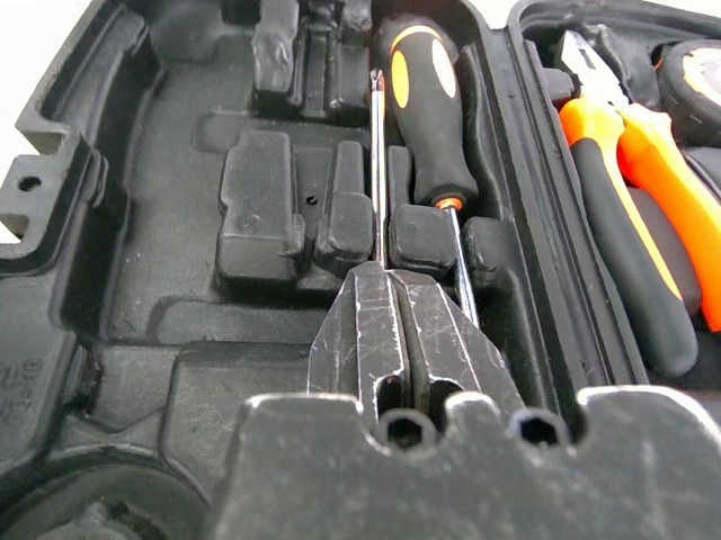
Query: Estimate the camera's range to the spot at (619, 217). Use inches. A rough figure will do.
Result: 5 in
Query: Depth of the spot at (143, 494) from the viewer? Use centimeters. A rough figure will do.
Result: 9 cm
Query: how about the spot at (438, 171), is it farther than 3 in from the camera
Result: yes
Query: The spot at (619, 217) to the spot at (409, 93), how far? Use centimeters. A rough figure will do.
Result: 8 cm
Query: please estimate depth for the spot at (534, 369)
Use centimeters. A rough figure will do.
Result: 11 cm
